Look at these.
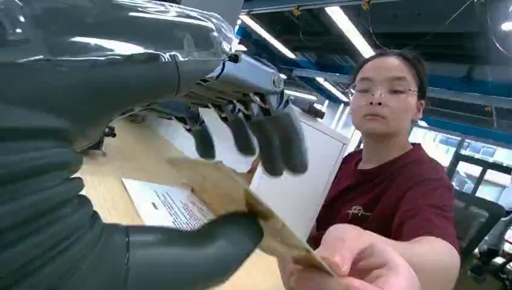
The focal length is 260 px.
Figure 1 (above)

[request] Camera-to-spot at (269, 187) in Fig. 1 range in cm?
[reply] ~44.9 cm.
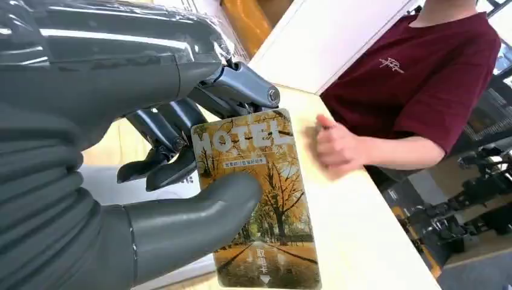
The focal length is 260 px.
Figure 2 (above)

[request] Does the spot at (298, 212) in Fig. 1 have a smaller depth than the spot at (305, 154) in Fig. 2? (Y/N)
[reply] N.
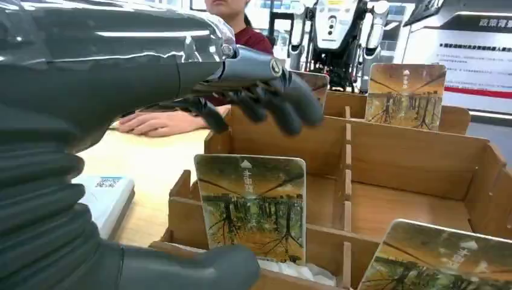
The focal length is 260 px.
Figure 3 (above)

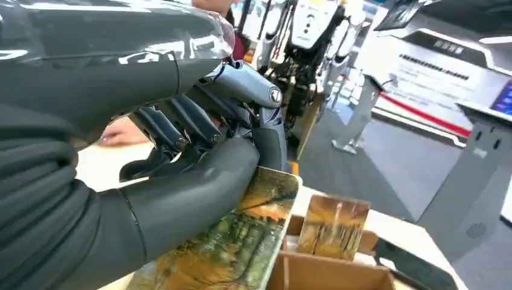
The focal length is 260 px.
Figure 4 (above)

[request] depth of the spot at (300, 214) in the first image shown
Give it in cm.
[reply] ~49.2 cm.
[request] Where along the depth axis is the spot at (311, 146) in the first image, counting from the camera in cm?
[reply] ~46.0 cm.
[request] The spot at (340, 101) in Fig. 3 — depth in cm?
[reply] ~22.1 cm.
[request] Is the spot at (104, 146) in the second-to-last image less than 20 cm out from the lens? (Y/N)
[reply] N.
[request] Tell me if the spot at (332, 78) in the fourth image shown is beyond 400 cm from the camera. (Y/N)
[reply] N.
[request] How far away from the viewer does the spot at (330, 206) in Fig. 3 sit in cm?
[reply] ~18.8 cm.
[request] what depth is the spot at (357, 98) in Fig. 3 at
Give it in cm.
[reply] ~21.6 cm.
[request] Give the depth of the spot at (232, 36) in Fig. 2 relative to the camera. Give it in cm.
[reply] ~50.1 cm.
